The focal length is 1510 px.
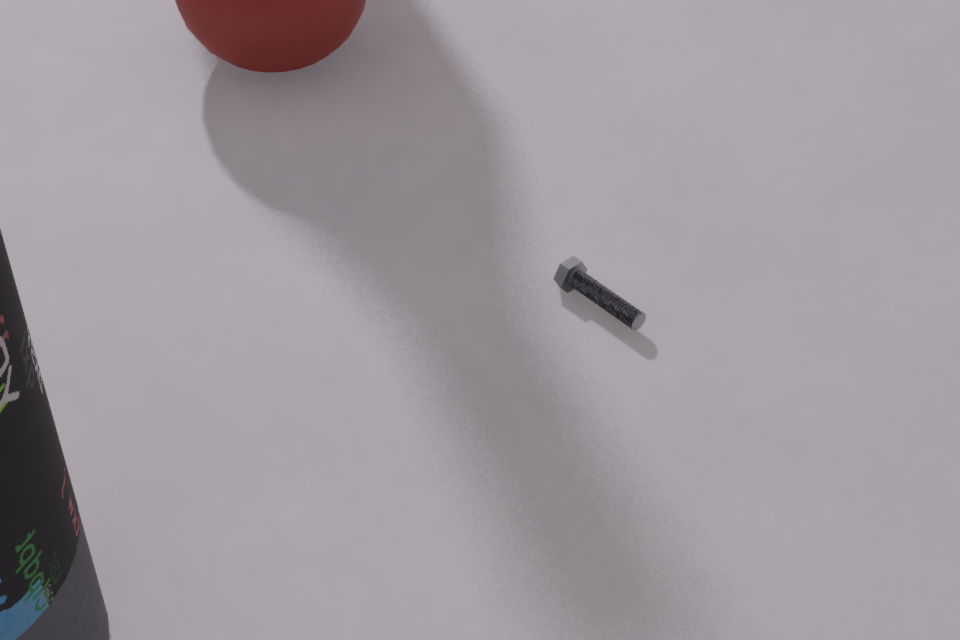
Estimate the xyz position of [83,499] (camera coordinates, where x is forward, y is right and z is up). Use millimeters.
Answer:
(392, -103, -47)

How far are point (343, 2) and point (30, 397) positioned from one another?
0.250m

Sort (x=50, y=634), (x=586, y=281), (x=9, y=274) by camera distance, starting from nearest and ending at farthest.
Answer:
(x=9, y=274)
(x=50, y=634)
(x=586, y=281)

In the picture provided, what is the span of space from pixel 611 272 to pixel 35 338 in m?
0.172

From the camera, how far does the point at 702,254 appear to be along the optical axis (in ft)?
1.525

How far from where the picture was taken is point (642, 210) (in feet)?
1.577

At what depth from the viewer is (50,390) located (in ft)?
1.383

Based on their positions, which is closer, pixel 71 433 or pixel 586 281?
pixel 71 433

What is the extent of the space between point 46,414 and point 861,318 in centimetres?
24.3

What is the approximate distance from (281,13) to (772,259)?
180 millimetres

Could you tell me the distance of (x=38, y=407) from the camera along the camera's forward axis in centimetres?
30.2

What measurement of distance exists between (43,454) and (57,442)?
1.4 centimetres

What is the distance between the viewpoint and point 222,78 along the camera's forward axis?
0.535 metres

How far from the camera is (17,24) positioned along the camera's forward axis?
56.2cm

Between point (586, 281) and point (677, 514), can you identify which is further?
point (586, 281)

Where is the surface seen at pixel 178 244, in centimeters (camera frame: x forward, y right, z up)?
(46.8, -9.4, 2.3)

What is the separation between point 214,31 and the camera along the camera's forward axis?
50.7 centimetres

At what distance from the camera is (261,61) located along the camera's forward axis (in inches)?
20.26

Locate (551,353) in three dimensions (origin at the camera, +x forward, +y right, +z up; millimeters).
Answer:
(433, 21, -10)

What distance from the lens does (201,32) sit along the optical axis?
0.513 metres

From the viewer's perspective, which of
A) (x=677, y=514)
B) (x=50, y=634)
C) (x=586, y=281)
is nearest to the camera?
(x=50, y=634)

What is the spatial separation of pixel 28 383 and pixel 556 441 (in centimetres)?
15.8
